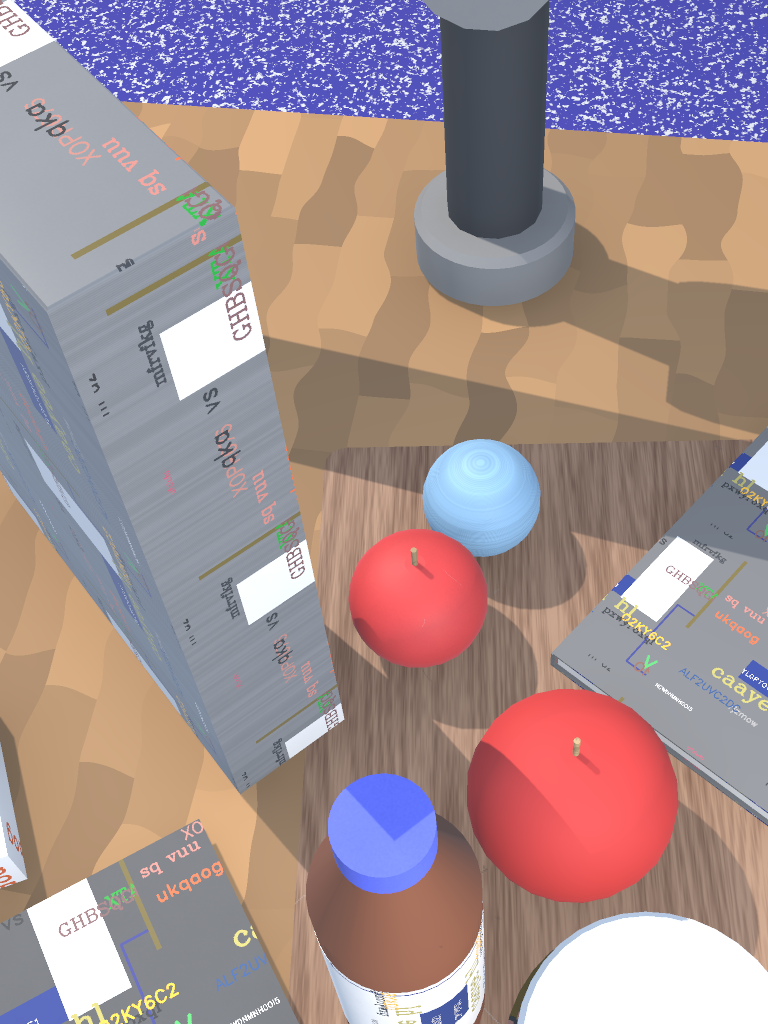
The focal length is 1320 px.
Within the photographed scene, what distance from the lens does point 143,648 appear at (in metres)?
0.547

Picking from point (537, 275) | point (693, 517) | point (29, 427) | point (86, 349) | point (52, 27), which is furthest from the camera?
point (52, 27)

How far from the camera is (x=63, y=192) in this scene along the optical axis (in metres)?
0.337

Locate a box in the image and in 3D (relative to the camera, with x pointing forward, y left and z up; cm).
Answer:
[151, 411], at (36.0, 6.4, 2.7)

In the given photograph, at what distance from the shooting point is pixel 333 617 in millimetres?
596

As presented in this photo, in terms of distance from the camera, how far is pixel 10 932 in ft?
1.680

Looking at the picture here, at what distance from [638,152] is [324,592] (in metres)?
0.339

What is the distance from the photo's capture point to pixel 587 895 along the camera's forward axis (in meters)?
0.478

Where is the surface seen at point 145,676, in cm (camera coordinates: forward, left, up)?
(58.6, 10.6, -7.3)

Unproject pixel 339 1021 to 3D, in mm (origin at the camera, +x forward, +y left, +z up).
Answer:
(495, 17, -192)

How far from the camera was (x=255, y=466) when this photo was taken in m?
0.406

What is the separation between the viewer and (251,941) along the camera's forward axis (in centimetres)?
50.4

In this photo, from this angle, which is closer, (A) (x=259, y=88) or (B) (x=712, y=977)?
(B) (x=712, y=977)

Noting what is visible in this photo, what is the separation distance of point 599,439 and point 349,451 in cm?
12.3

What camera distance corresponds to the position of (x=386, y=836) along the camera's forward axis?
0.360 m

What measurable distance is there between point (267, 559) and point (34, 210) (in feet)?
0.502

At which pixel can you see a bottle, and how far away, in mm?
(398, 908), 373 mm

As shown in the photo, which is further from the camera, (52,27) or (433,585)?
(52,27)

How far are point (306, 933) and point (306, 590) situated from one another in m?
0.142
